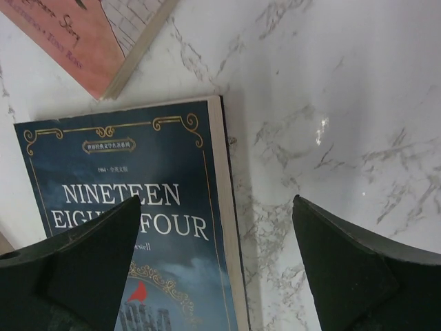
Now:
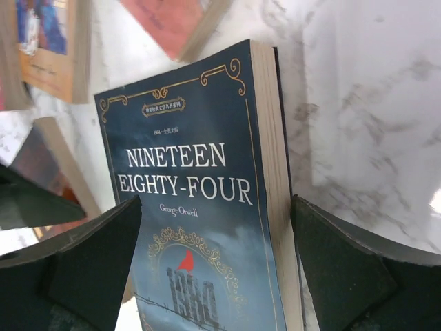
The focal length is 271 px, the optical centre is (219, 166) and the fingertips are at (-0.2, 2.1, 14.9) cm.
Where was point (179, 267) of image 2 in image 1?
[130, 298]
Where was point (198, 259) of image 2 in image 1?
[152, 289]
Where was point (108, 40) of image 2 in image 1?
[9, 68]
